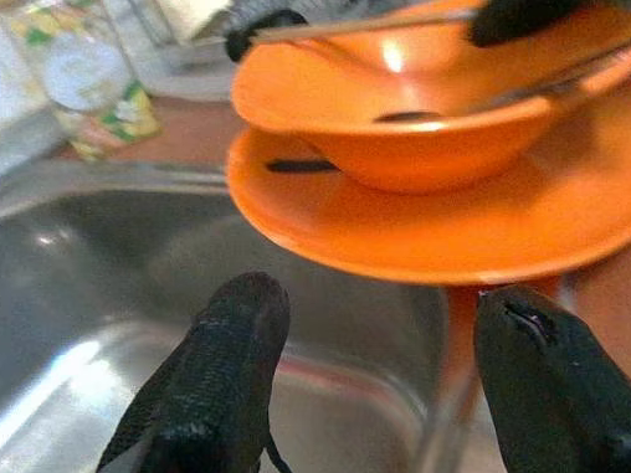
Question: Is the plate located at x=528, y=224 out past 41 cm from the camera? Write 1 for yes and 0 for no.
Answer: 0

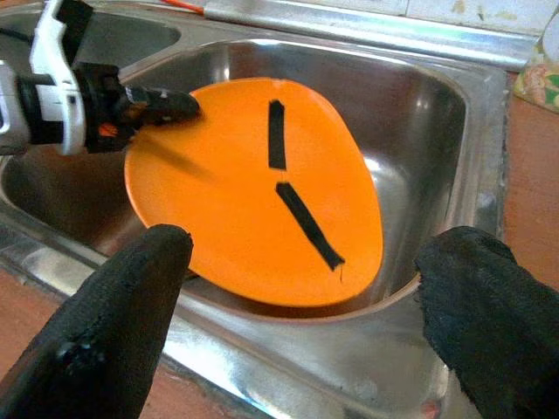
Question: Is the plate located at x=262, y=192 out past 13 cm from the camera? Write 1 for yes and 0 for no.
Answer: 1

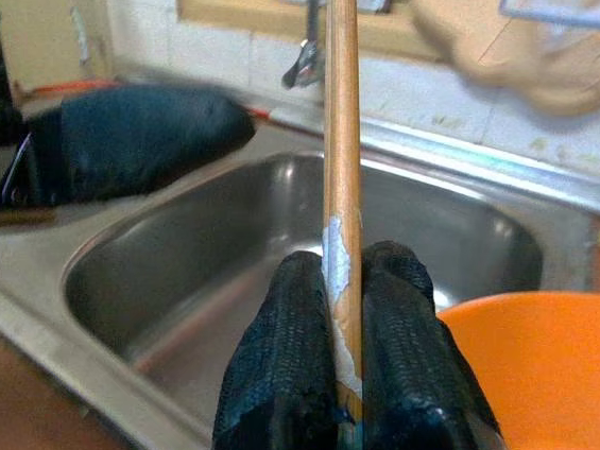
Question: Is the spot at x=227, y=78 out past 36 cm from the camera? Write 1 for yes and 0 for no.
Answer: 1

